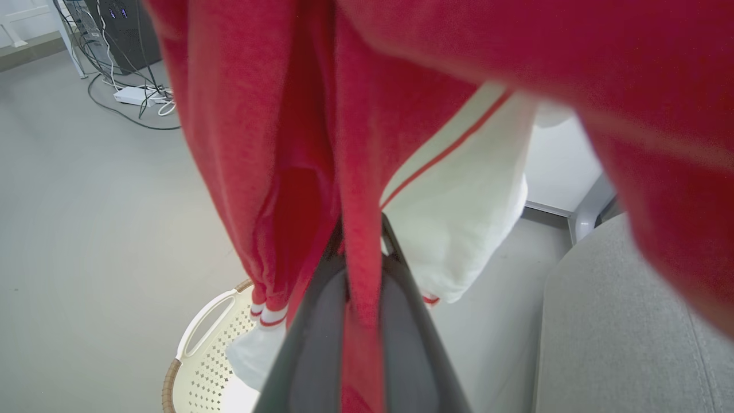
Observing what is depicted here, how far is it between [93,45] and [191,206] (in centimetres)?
118.1

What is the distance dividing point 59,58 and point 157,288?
208.5 centimetres

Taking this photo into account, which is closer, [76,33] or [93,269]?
[93,269]

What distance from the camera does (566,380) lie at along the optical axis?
31.0 cm

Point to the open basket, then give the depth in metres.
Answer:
(200,345), 0.388 metres

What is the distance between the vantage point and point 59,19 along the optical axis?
4.020ft

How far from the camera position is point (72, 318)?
550mm

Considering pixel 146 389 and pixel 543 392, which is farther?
pixel 146 389

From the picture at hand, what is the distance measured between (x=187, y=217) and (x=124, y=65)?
1115 mm

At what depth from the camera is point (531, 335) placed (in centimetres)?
53.4

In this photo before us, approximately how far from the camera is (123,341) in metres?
0.521

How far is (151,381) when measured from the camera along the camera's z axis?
0.474 meters

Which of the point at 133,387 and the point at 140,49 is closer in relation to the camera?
the point at 133,387

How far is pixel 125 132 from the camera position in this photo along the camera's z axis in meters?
1.037

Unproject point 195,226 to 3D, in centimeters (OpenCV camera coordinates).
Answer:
(-44.1, 6.1, 72.3)

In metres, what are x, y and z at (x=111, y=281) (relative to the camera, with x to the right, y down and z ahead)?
(-0.571, 0.178, 0.609)

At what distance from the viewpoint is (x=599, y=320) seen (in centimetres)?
30.0

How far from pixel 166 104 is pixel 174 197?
62.8cm
